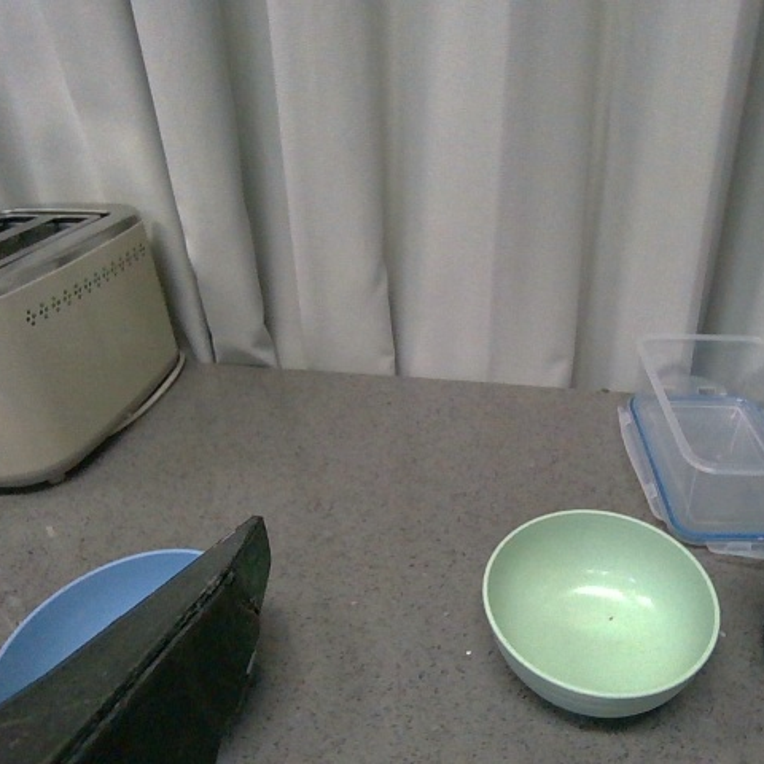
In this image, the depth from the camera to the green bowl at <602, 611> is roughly 413 mm.
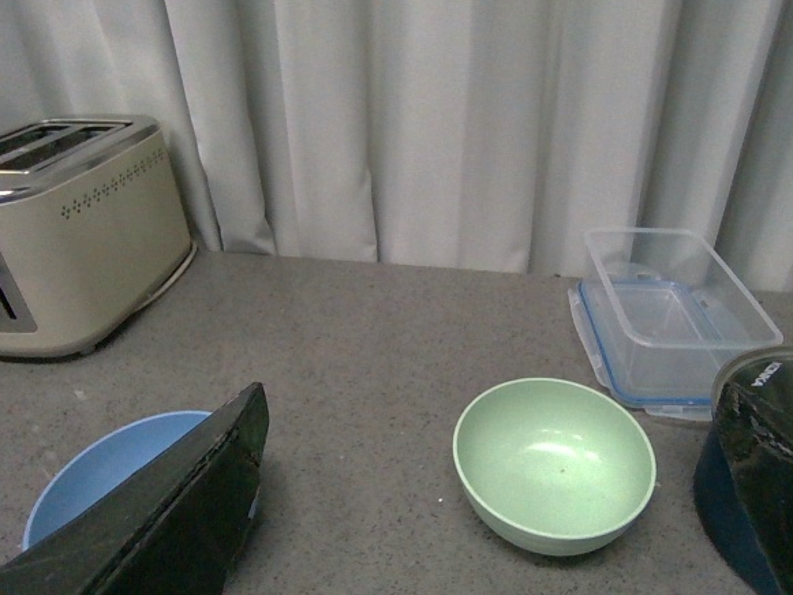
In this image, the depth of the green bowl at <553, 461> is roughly 416 mm.
